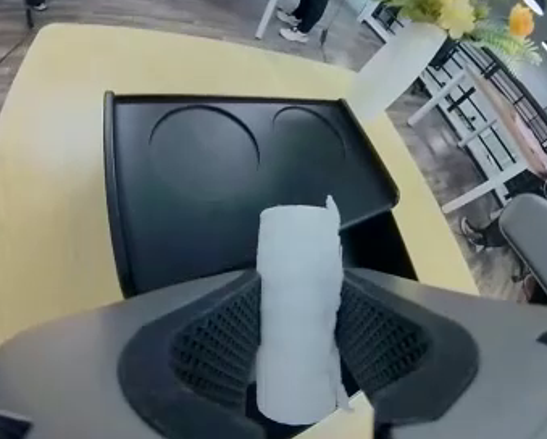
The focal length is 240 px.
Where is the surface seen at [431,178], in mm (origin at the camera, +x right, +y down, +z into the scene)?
(1206, -264, 1633)

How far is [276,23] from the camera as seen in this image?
5.678ft

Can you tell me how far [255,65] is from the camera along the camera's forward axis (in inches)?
11.73

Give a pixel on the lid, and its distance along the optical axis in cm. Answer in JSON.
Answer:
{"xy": [217, 181], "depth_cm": 15.3}

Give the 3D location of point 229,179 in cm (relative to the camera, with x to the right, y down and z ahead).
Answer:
(-2.9, -2.5, 15.7)

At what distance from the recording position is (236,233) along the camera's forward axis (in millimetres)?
148

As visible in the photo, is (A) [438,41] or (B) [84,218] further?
(A) [438,41]

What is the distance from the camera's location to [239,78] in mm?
277

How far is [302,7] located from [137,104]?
2.344 meters

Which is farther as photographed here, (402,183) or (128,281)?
(402,183)

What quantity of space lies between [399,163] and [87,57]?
0.453 meters

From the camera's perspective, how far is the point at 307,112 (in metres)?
0.208

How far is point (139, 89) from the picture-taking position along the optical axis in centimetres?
21.6

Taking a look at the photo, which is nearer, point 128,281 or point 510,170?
point 128,281

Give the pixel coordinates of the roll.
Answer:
(299, 302)

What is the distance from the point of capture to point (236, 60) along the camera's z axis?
286 millimetres

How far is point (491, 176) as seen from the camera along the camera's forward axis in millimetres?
2035

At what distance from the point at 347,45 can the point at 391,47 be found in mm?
2610

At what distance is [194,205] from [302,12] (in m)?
2.390
